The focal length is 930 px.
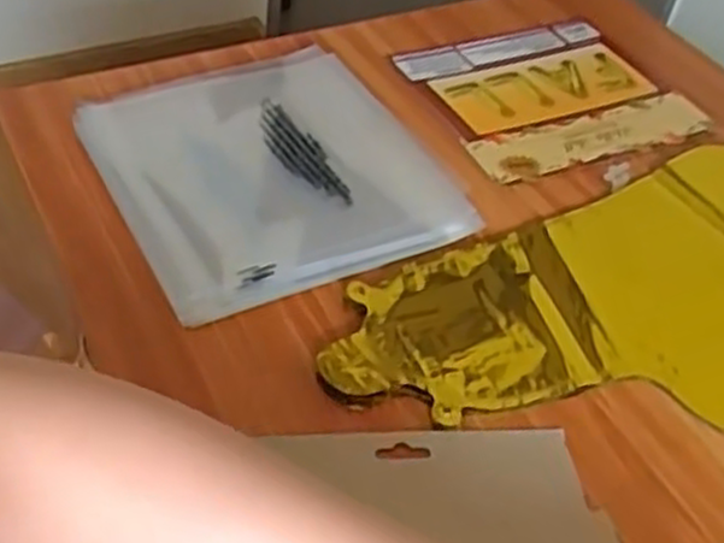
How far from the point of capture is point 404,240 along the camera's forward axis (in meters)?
0.586

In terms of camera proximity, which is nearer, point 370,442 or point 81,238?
point 370,442

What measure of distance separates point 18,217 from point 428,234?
1.450 meters

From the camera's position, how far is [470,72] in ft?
2.404

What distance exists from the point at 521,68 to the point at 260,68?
20.4cm

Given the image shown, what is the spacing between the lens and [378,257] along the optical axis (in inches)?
22.56

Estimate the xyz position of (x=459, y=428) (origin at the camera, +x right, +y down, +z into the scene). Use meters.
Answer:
(0.049, 0.082, 0.491)

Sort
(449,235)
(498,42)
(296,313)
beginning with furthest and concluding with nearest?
1. (498,42)
2. (449,235)
3. (296,313)

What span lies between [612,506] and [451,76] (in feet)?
1.220

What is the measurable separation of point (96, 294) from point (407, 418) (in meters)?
0.198

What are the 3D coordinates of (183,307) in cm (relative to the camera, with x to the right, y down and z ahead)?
(-10.2, 2.1, 52.0)

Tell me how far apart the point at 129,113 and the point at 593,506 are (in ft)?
1.294

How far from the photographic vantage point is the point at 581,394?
0.519 meters

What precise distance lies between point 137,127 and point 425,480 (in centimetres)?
31.9

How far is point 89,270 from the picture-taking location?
21.51 inches

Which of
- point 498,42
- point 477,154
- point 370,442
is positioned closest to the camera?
point 370,442

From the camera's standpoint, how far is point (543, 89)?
0.723 metres

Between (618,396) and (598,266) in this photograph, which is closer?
(618,396)

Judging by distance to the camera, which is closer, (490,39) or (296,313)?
(296,313)

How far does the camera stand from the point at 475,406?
50.2 cm

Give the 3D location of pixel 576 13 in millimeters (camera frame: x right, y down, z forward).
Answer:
(178, -217, 807)

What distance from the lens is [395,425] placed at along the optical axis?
48.7 centimetres

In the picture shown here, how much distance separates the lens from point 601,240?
1.987 feet
